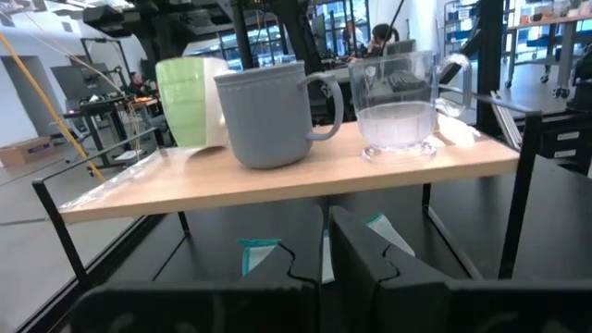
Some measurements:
Please tell me whether the surface at (562, 203) or the surface at (0, 152) is farther from the camera.
Answer: surface at (0, 152)
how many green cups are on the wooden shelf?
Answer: there is one green cup on the shelf.
For this image, determine the depth of the green mug near (186, 103). (in cm)
Answer: 32.9
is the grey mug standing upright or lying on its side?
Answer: the grey mug is standing upright.
Next, the distance between the surface at (351, 166) and the green mug near (186, 103). (in cm)
Answer: 19.5
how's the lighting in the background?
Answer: bright, with light from big windows
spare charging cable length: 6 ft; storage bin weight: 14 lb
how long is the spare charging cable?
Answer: the spare charging cable is 6 ft long.
